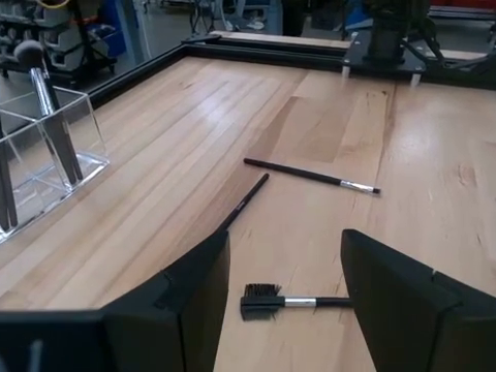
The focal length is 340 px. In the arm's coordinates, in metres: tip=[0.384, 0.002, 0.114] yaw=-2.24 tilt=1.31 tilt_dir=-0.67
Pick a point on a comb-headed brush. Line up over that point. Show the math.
Comb-headed brush: at (285, 303)
Spot straight below the gripper: below the picture
Error right in the picture ≈ 0.010 m
Error up in the picture ≈ 0.061 m
Picture right, in the arm's axes = (cos(yaw), sin(yaw)) = (cos(-2.24), sin(-2.24)) = (-0.620, -0.784)
Picture up, in the arm's axes = (-sin(yaw), cos(yaw)) = (0.784, -0.620)
Move = error right × picture right + error up × picture up = 0.010 × (-0.620, -0.784) + 0.061 × (0.784, -0.620) = (0.042, -0.046) m
Target = tip + move = (0.384, 0.002) + (0.042, -0.046) = (0.426, -0.044) m
Length of the move = √(0.042² + (-0.046)²) = 0.062 m
Lined up before the move (within 0.02 m)? 0.062 ≥ 0.02, so no
